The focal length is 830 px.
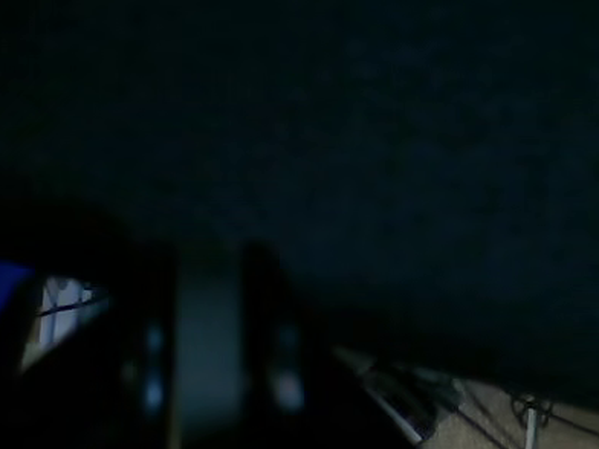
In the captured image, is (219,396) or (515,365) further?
(515,365)

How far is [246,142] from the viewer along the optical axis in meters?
0.131

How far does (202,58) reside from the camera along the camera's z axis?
0.432 feet

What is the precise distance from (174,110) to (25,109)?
28mm

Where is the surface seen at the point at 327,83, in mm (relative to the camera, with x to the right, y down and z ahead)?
(4, -20, 127)

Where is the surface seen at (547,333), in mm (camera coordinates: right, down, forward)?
(35, 16, 123)

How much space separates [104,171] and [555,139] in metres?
0.069

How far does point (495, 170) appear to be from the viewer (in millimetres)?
123

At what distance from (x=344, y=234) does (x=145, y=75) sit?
4.1 centimetres

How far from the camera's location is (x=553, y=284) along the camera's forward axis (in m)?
0.122

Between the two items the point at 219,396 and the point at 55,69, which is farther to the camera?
the point at 55,69

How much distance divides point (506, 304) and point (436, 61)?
0.036 metres

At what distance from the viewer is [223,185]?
0.133 m

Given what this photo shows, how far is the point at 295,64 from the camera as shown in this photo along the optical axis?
0.128m

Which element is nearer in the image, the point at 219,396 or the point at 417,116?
the point at 219,396

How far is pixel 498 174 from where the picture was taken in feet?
0.402

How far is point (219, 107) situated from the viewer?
132 mm

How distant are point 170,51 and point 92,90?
0.015m

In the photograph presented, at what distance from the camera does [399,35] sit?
12.4cm

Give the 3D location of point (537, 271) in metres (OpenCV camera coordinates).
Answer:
(0.033, 0.007, 0.122)
